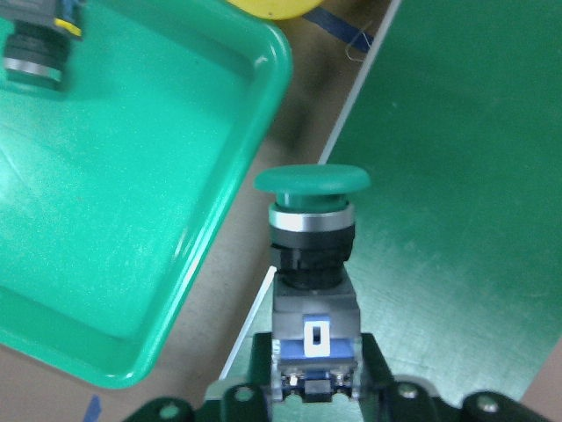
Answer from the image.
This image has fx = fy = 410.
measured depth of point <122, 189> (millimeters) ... 261
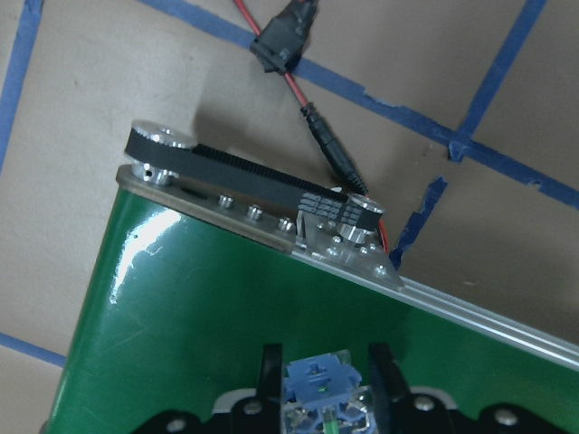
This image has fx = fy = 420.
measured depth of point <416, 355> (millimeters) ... 190
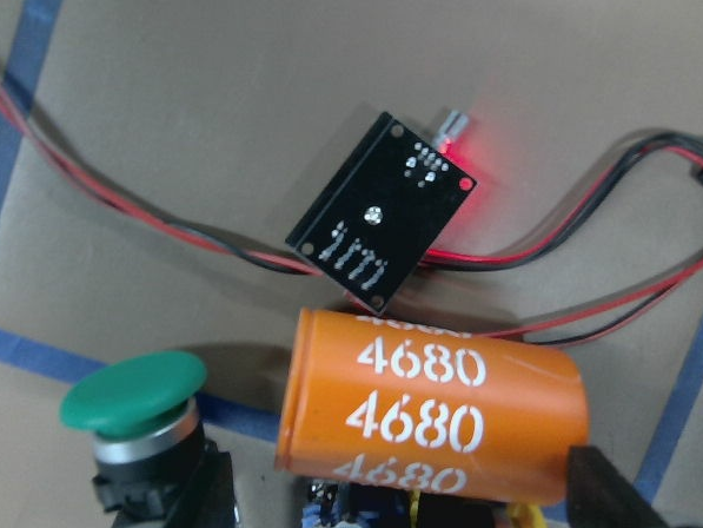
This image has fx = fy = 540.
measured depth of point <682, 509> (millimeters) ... 199
